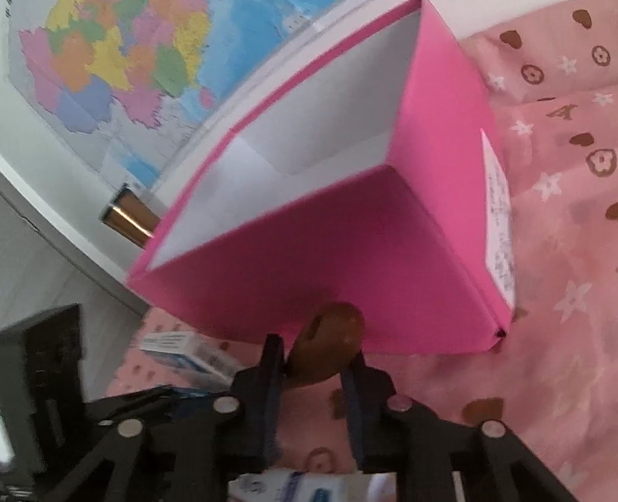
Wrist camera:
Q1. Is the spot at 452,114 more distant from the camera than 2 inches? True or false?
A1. true

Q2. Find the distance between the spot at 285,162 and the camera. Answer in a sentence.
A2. The distance from the camera to the spot at 285,162 is 15.8 inches.

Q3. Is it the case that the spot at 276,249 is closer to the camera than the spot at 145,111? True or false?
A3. true

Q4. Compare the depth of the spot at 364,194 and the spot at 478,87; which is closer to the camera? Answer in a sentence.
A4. Of the spot at 364,194 and the spot at 478,87, nearest the camera position is the spot at 364,194.

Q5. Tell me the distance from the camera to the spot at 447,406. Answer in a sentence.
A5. From the viewpoint of this photo, the spot at 447,406 is 4.5 inches away.

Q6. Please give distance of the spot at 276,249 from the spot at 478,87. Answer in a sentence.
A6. In the real scene, the spot at 276,249 and the spot at 478,87 are separated by 7.3 inches, point to point.

